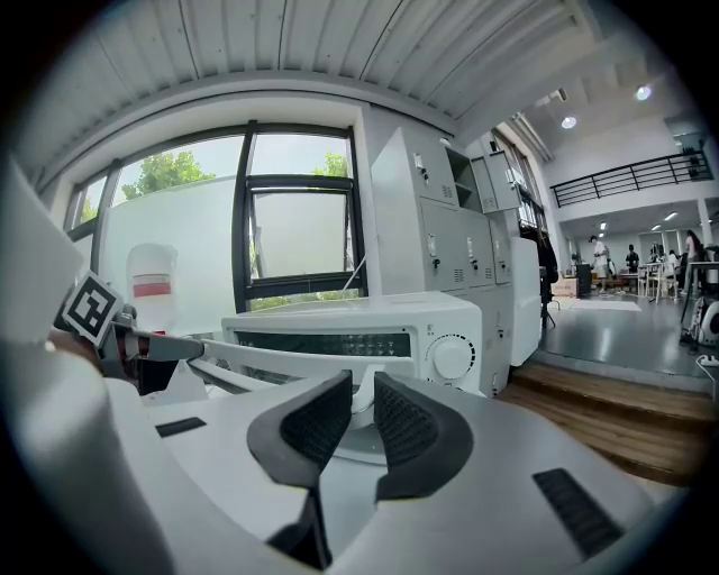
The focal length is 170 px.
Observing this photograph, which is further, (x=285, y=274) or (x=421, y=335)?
(x=285, y=274)

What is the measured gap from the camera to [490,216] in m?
0.898

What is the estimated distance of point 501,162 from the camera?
74.5 cm

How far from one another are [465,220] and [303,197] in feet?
4.015

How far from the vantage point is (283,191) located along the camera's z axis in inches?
46.97

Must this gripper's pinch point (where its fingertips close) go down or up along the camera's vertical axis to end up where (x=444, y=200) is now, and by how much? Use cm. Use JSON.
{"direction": "up", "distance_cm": 50.2}

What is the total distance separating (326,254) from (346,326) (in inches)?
49.41

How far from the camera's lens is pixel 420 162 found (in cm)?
71.8

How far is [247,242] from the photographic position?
105.4 cm

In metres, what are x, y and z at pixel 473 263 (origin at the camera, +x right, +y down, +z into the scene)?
(0.599, -0.136, 0.817)

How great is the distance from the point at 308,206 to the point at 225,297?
0.966 meters

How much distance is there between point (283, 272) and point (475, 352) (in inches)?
52.85

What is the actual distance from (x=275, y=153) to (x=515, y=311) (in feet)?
7.695

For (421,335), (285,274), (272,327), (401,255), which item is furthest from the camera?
(285,274)

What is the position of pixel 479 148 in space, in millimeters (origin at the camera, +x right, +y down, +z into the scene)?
(1657, -1987, 1712)

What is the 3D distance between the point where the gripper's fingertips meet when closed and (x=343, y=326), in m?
0.092

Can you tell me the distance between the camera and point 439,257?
2.401 feet

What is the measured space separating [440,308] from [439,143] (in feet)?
3.789

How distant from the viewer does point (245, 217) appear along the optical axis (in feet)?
3.409

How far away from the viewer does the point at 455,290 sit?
30.20 inches

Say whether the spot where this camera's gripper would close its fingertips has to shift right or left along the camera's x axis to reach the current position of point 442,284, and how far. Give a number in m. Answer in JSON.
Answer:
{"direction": "right", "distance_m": 0.371}

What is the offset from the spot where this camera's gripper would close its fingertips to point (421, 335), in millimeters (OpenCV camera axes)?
(70, -4, 63)

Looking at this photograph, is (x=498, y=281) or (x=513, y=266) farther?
(x=513, y=266)

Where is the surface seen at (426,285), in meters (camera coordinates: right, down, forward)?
(0.275, -0.011, 0.703)

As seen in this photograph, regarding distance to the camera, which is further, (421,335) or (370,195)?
(370,195)

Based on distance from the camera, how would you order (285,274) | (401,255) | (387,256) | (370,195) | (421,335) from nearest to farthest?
1. (421,335)
2. (401,255)
3. (387,256)
4. (370,195)
5. (285,274)

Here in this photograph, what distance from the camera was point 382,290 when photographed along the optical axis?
108.9 cm
